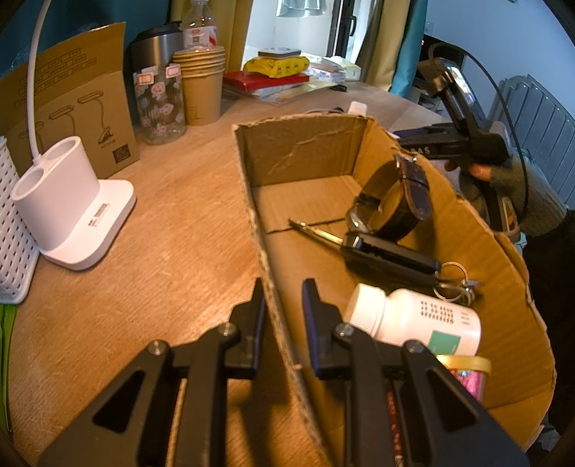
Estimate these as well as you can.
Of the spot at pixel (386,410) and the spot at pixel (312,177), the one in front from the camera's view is the spot at pixel (386,410).
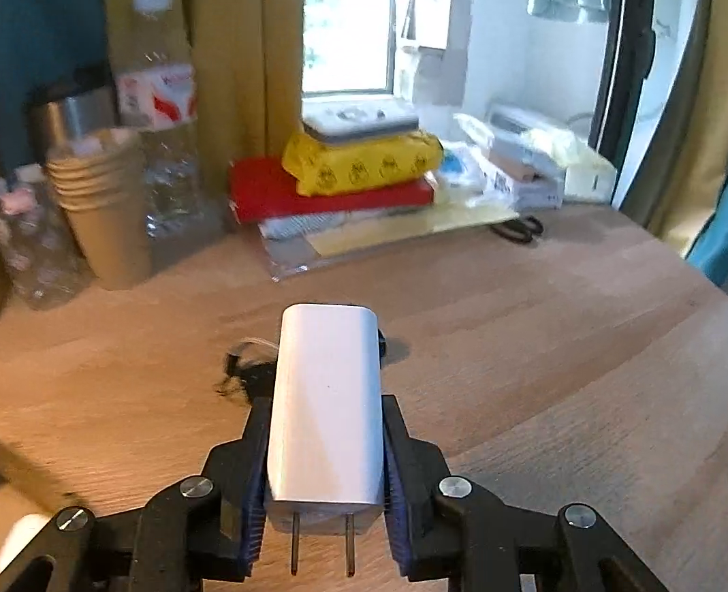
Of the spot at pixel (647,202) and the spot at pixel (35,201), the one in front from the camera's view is the spot at pixel (35,201).
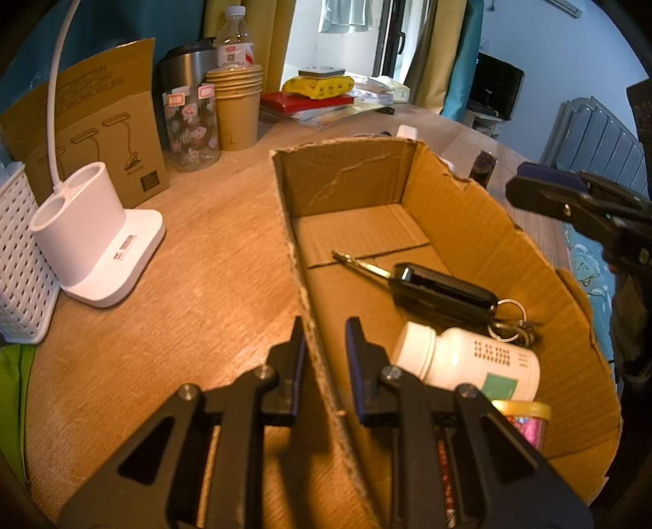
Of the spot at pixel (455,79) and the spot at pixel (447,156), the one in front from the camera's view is the spot at pixel (447,156).
